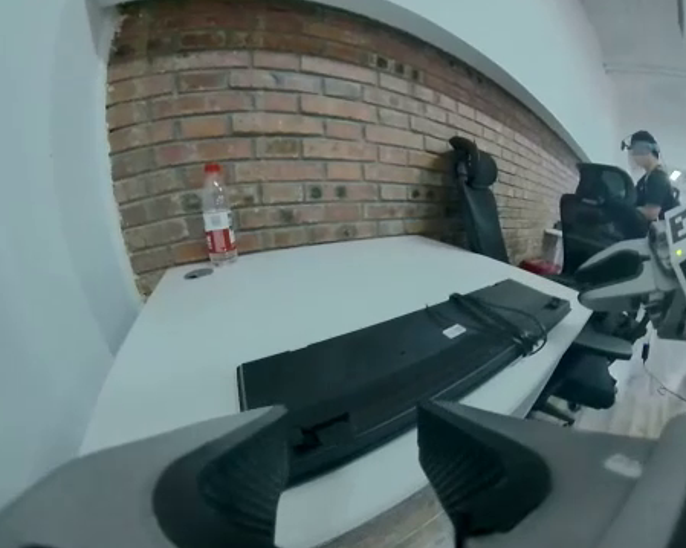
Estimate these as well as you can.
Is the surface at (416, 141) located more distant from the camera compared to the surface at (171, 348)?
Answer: Yep
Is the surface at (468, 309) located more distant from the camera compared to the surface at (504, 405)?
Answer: Yep
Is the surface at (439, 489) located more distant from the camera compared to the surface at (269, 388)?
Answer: Nope
